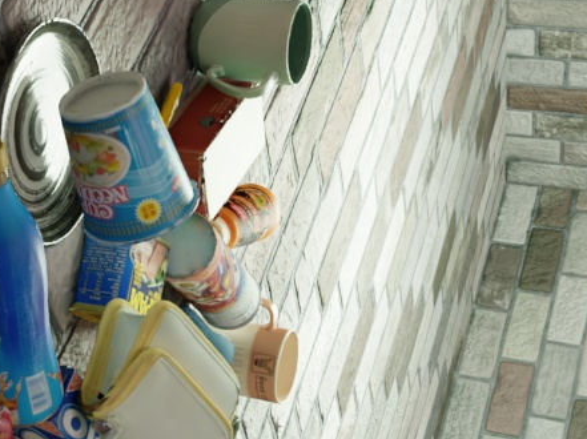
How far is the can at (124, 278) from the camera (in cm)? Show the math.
Opposite edges: (77, 278), (165, 278)
True span parallel to the image plane: about 7.8 cm
Span in the image = 165 - 77 = 88 px
Focal length: about 1220 px
Depth = focal length * true span / span in the image = 1220 * 7.8 / 88 = 108.1 cm
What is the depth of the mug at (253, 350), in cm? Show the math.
Opposite edges: (265, 298), (279, 403)
True span parallel to the image plane: about 11.6 cm
Span in the image = sqrt((279 - 265)^2 + (403 - 298)^2) = 106 px
Depth = focal length * true span / span in the image = 1220 * 11.6 / 106 = 133.5 cm
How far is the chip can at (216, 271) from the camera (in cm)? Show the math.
Opposite edges: (172, 230), (244, 325)
True span parallel to the image plane: about 12.0 cm
Span in the image = sqrt((244 - 172)^2 + (325 - 230)^2) = 119 px
Depth = focal length * true span / span in the image = 1220 * 12.0 / 119 = 123.0 cm
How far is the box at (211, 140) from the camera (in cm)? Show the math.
Opposite edges: (209, 81), (210, 217)
True span parallel to the image plane: about 13.6 cm
Span in the image = sqrt((210 - 209)^2 + (217 - 81)^2) = 136 px
Depth = focal length * true span / span in the image = 1220 * 13.6 / 136 = 122.0 cm
